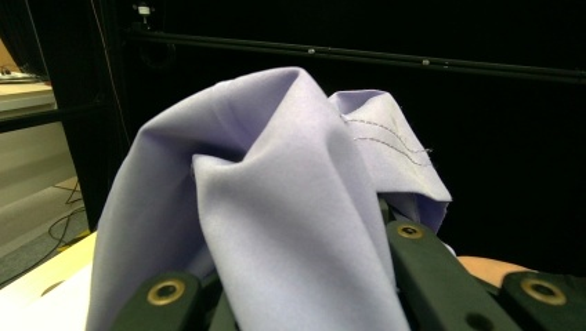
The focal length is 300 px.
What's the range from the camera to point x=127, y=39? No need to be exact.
137cm.
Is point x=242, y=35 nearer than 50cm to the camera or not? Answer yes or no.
No.
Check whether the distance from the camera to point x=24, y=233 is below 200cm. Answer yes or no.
Yes.
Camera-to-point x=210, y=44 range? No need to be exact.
128cm.
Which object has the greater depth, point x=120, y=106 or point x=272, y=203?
Point x=120, y=106.
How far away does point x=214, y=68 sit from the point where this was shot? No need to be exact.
135cm.
